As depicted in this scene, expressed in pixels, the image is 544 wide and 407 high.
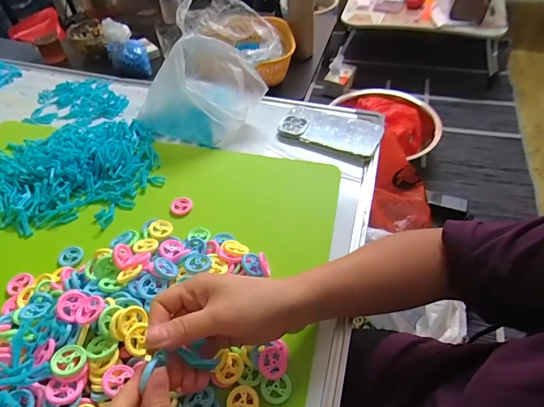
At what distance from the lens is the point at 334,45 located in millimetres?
1704

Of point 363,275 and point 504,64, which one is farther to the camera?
point 504,64

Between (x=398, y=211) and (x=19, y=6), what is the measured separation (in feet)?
4.828

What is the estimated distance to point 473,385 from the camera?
1.006 ft

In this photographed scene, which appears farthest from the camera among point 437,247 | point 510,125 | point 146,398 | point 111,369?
point 510,125

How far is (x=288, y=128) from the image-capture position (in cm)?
61.2

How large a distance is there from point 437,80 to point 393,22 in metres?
0.268

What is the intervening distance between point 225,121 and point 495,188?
88.8cm

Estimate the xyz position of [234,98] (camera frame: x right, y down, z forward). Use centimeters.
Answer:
(-6.6, -18.4, 65.4)

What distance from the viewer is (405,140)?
1.163m

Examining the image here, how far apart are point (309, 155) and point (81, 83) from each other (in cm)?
47.3

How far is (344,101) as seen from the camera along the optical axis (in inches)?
50.36

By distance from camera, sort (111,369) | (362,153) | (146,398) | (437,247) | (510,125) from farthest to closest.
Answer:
(510,125) → (362,153) → (437,247) → (111,369) → (146,398)

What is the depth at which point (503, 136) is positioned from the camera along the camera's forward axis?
1.217m

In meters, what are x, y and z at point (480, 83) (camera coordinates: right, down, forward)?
(0.766, -0.443, 1.379)

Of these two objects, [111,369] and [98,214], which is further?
[98,214]

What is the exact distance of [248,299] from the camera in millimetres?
326

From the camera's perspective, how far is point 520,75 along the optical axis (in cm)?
140.4

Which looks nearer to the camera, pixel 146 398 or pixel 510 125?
pixel 146 398

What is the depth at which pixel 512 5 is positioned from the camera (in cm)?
131.3

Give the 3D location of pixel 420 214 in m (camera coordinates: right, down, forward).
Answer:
(0.368, 0.027, 0.929)

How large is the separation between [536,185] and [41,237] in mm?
1247

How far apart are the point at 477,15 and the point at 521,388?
1.479m
